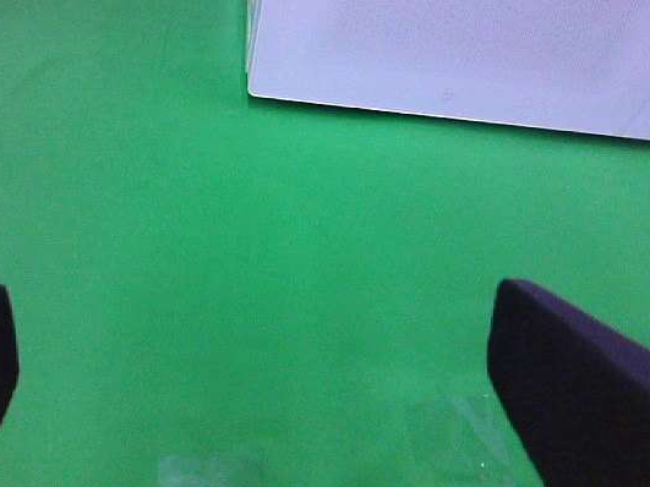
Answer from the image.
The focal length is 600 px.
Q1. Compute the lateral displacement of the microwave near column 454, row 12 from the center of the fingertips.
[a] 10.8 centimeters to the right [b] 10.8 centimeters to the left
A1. a

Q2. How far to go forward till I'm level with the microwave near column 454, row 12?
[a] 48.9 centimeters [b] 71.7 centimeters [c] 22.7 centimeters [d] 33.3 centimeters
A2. c

